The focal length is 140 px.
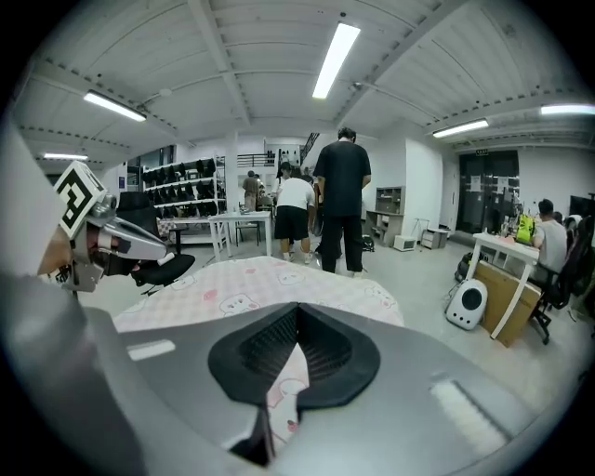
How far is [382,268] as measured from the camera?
186.9cm

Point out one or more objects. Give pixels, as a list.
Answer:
- cloth (282, 390)

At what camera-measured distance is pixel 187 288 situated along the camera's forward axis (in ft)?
1.050

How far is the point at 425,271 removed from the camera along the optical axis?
1634mm

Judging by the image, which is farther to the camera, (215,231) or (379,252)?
(379,252)

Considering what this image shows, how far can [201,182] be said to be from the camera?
7.578ft

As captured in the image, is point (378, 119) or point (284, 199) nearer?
point (284, 199)

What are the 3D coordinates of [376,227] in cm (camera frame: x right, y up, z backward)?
(187.8, 15.8, -321.7)

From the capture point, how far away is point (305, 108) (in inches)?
89.84

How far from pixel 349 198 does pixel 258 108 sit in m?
2.706

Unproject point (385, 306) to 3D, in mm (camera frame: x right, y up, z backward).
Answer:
(199, -172, -279)

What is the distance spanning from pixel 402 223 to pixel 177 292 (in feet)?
11.250

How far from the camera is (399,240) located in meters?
2.475

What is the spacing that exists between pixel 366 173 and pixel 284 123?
101.19 inches

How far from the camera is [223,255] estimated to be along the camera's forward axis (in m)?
2.333

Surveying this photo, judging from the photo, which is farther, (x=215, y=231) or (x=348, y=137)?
(x=215, y=231)

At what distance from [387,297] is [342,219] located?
1.188 meters

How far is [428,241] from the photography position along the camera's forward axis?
8.158ft
